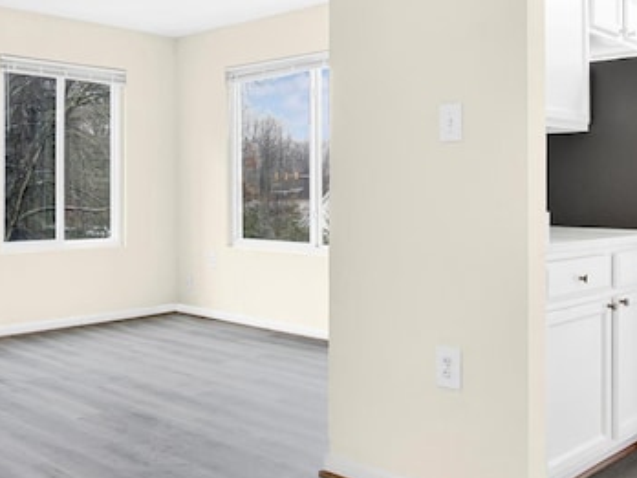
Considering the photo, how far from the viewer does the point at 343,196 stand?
2.78 meters

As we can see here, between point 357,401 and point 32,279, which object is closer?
point 357,401

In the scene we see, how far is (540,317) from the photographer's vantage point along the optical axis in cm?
243

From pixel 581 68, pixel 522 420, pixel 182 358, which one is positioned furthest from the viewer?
pixel 182 358

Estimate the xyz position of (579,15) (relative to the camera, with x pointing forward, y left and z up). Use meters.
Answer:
(3.21, -1.07, 0.93)

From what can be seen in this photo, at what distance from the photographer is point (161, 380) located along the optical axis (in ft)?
13.7

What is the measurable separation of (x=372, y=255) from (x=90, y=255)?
374cm

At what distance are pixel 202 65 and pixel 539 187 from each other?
4379 millimetres

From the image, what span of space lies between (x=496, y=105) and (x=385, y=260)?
65cm

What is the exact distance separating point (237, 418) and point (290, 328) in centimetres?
218

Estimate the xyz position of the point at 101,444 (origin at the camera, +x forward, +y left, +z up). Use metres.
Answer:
(3.11, 0.92, -0.86)

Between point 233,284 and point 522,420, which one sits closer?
point 522,420

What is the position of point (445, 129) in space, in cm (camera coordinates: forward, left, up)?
(249, -41, 36)

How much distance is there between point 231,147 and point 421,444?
395 centimetres

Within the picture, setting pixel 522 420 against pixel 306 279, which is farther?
pixel 306 279

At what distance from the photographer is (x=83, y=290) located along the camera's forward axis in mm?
5806

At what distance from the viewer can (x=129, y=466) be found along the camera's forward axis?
114 inches

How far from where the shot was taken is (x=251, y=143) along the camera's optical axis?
6075 mm

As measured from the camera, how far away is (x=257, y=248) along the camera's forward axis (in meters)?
6.00

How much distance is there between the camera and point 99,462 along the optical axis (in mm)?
2908

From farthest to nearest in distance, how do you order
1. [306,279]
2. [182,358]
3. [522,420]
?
[306,279], [182,358], [522,420]

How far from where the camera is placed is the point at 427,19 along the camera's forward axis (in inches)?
98.9

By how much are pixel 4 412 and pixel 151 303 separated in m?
2.90
